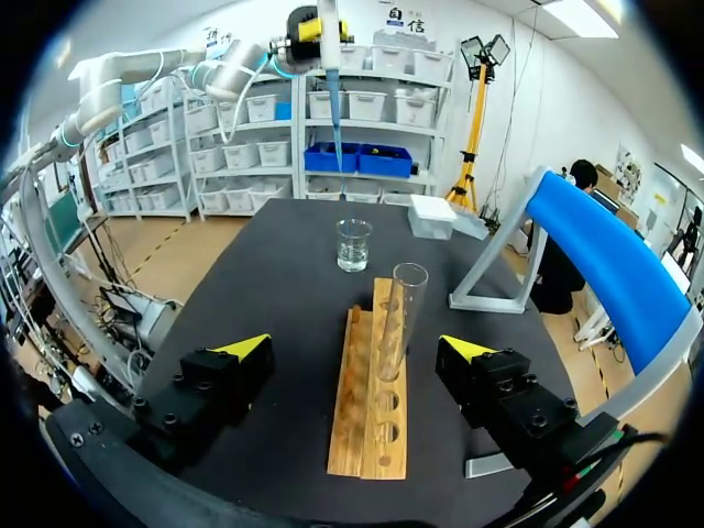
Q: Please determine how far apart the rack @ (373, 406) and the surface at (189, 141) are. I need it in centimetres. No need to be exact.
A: 247 centimetres
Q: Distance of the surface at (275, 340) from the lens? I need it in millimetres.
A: 310 millimetres
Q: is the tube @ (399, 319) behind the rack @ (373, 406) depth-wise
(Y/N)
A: N
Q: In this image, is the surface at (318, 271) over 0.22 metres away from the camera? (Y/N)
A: Y
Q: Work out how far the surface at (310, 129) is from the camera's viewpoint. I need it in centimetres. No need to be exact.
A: 192 centimetres
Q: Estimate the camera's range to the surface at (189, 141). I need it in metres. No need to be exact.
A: 1.59 metres
